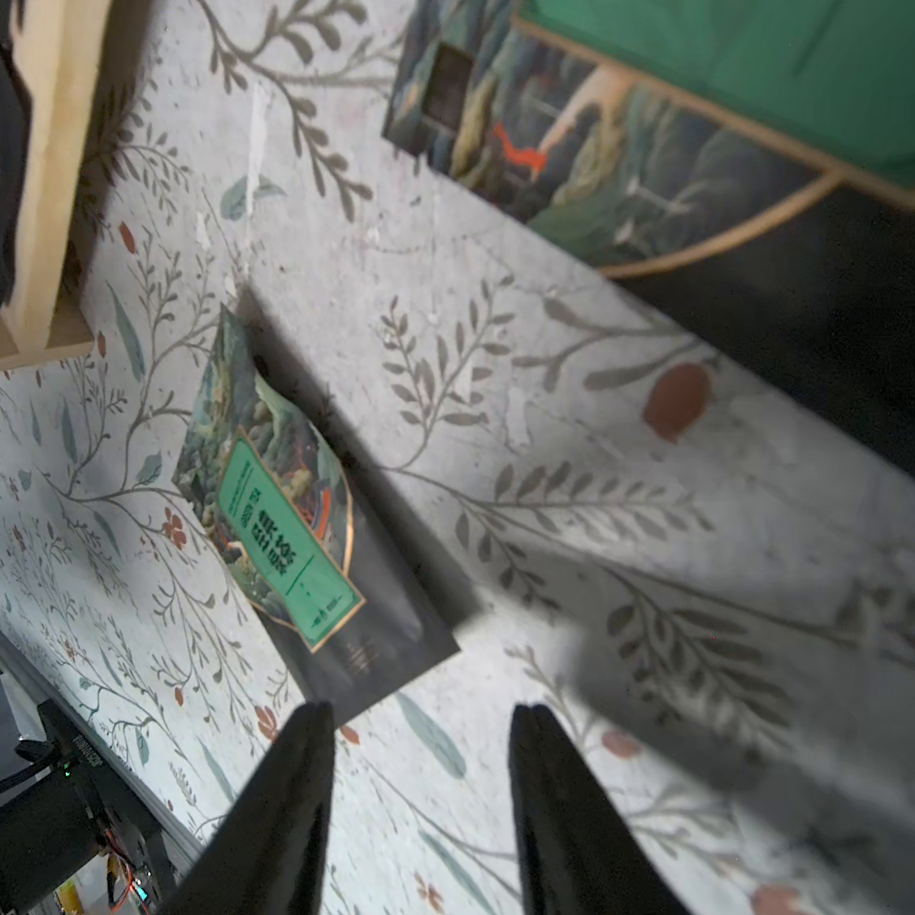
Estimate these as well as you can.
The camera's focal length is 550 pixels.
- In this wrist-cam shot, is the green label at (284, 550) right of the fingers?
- nope
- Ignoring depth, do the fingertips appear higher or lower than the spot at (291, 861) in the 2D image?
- higher
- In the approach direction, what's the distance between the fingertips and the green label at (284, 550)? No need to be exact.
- roughly 0.05 meters
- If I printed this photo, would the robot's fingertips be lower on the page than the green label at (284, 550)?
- yep
